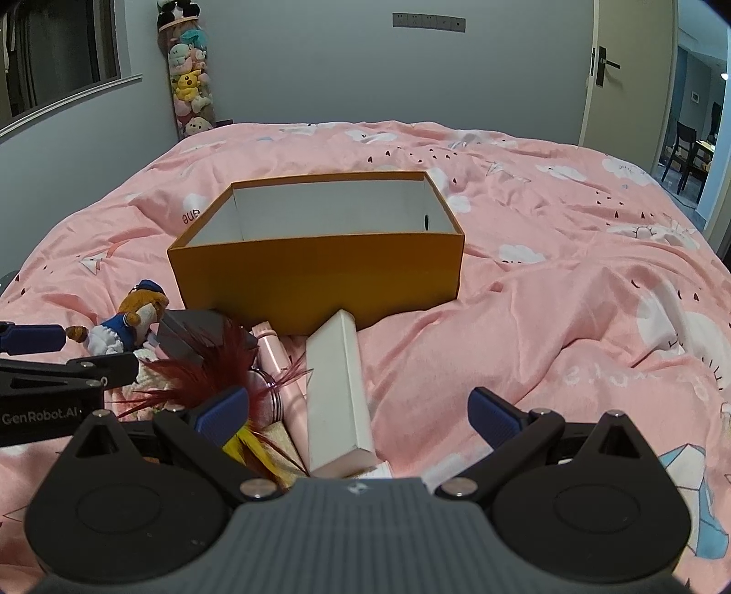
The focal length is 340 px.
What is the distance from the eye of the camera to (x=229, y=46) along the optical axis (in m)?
1.567

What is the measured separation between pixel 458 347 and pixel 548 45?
2171 mm

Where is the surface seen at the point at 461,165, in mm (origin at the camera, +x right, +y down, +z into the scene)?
(215, -303, 659)

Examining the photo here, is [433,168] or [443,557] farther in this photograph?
[433,168]

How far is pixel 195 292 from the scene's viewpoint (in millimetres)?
344

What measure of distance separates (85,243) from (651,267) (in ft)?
2.877

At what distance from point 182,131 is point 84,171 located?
2.860ft

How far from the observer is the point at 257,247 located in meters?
0.316

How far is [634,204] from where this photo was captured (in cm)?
59.5

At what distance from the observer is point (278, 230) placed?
52.6 cm

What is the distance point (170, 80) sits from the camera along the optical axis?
1.608 metres

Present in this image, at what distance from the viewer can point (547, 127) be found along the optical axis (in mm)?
1680

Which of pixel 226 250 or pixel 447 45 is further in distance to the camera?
pixel 447 45

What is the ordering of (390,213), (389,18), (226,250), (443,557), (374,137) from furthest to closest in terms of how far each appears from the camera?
(389,18), (374,137), (390,213), (226,250), (443,557)

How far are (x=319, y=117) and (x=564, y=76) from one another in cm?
156.3

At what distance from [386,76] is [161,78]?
142.3cm

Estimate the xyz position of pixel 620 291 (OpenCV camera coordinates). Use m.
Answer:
(0.263, -0.016, 0.273)

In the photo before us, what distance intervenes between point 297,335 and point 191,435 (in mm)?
309

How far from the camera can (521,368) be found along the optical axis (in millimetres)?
237

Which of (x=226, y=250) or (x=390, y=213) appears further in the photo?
(x=390, y=213)

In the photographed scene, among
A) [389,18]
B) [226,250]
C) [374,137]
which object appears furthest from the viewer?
[389,18]

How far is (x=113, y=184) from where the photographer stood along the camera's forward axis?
54.69 inches

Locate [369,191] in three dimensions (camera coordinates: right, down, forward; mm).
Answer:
(14, -174, 490)
